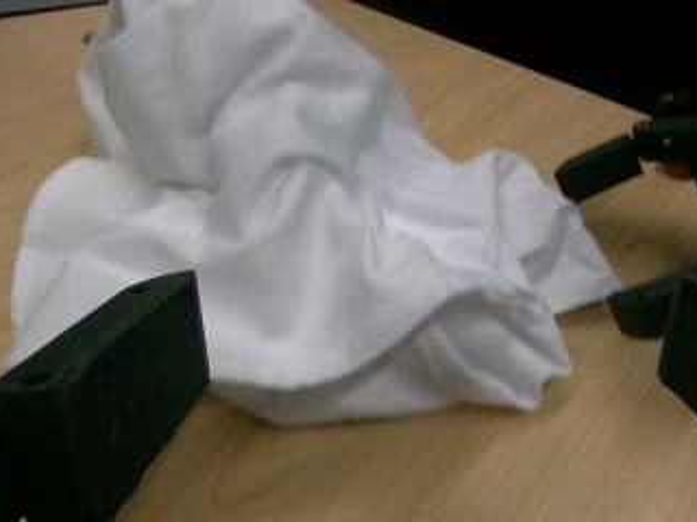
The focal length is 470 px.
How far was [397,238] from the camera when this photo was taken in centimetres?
16.7

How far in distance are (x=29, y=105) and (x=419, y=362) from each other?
1.018 feet

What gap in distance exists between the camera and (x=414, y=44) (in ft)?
1.467

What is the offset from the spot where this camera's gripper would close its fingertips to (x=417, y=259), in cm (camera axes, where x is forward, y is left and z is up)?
(4.4, -0.4, 0.8)

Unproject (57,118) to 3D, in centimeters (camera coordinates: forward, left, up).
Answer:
(31.1, 18.2, 9.0)

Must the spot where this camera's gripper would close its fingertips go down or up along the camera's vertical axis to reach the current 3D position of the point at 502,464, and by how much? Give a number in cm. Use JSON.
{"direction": "down", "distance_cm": 6.2}

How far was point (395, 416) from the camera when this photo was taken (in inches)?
6.71

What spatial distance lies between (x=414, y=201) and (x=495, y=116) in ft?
0.644

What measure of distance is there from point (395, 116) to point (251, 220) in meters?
0.101

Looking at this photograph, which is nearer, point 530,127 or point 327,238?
point 327,238

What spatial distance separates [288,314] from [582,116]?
0.320 m

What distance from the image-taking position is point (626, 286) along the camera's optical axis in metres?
0.224

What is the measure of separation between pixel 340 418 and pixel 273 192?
0.271 ft

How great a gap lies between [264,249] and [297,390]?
4.6 centimetres

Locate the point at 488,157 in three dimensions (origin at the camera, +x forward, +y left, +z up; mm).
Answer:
(216, -66, 48)

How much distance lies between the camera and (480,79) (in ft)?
1.309

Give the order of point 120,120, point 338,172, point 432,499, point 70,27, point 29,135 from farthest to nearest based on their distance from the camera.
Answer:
1. point 70,27
2. point 29,135
3. point 120,120
4. point 338,172
5. point 432,499

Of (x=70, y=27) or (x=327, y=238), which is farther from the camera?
(x=70, y=27)

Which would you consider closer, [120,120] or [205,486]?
[205,486]

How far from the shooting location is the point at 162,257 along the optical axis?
0.545ft

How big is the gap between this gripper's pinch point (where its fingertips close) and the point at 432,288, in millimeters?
37

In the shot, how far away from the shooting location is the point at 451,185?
0.206 m

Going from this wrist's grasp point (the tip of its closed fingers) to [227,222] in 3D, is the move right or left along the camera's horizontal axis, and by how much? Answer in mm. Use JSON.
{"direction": "left", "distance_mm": 59}

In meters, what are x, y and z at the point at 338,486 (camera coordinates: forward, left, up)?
(0.152, 0.003, -0.073)

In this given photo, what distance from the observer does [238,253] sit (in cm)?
15.7

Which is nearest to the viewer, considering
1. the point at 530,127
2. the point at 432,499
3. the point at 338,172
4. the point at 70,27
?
the point at 432,499

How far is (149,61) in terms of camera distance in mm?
182
